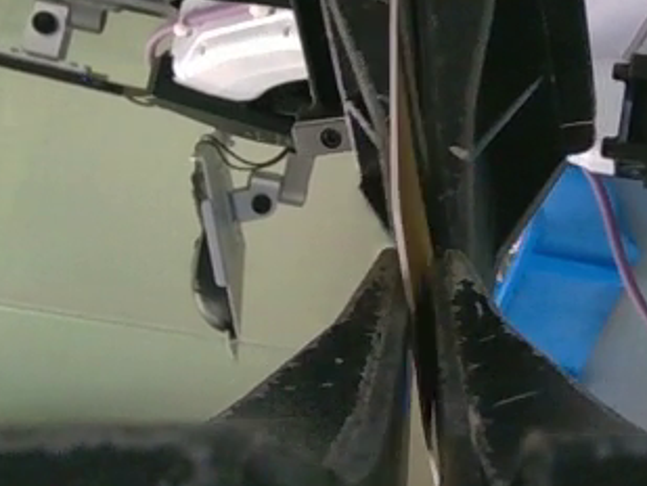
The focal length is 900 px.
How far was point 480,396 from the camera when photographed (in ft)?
0.277

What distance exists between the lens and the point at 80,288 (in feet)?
5.359

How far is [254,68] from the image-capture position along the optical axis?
0.484m

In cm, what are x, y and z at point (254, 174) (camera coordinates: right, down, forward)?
(-7.6, -8.0, 104.6)

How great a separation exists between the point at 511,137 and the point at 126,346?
1.624 m

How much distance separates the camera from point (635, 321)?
0.789 meters

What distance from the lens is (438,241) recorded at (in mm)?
165

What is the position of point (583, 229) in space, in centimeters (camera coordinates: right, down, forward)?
(24.0, -1.3, 81.4)

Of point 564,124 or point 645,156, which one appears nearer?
point 564,124

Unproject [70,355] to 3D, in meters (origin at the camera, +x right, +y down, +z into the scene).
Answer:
(-0.467, 0.204, 1.779)

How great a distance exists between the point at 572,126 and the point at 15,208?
1.376 m

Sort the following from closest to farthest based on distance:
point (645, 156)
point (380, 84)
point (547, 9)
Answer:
point (380, 84)
point (547, 9)
point (645, 156)

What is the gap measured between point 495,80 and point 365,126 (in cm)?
3.2

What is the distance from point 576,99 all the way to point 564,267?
598mm

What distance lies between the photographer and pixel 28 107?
1.260 m

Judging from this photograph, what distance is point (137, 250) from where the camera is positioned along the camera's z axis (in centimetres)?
157.1

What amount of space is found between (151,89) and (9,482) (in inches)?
20.44

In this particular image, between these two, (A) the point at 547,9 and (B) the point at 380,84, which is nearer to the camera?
(B) the point at 380,84

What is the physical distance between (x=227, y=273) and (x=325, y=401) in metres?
0.771

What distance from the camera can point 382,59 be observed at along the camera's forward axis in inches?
7.05

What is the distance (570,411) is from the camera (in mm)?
80

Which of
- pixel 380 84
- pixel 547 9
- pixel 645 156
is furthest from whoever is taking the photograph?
pixel 645 156
